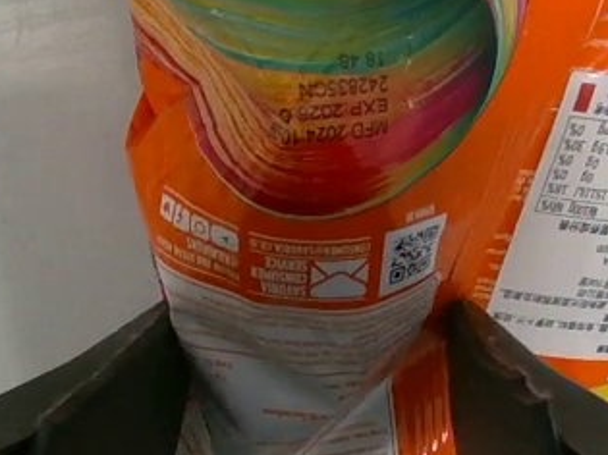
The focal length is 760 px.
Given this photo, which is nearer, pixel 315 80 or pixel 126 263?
pixel 315 80

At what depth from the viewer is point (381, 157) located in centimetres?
10.6

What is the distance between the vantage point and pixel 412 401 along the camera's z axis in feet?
0.454

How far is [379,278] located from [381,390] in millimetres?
27

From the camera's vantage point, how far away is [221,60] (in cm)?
10.0

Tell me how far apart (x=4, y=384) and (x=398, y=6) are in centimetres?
10.7

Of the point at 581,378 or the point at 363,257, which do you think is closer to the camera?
the point at 363,257

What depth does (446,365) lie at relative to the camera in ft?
0.457

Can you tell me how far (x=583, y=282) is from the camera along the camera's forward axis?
0.448 feet

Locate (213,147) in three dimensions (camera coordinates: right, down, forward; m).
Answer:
(-0.013, -0.011, 0.107)

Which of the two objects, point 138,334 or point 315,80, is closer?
point 315,80

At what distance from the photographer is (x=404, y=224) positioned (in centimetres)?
11.4

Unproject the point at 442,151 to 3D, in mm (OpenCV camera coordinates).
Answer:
(20, -11, 110)

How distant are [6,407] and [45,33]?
0.222 ft

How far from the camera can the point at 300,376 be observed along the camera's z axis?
12.6 centimetres

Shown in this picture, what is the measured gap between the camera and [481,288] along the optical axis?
13.5cm

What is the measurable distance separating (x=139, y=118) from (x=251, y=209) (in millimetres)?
23

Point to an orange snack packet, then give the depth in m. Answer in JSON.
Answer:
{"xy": [388, 51], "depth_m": 0.100}
